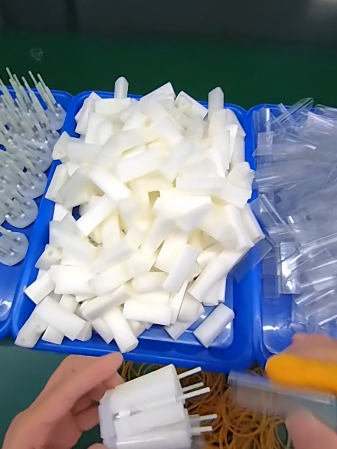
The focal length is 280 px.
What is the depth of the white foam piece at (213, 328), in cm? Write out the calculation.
Edge pixels: (231, 309), (200, 342)
Actual size: about 4.8 cm
Size in the image = sqrt((231 - 200)^2 + (342 - 309)^2) = 45 px
Depth = focal length * actual size / size in the image = 280 * 4.8 / 45 = 29.9 cm
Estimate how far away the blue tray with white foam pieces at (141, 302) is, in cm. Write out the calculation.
Edge pixels: (128, 96), (130, 359)
Actual size: about 29.0 cm
Size in the image = sqrt((130 - 128)^2 + (359 - 96)^2) = 263 px
Depth = focal length * actual size / size in the image = 280 * 29.0 / 263 = 30.9 cm
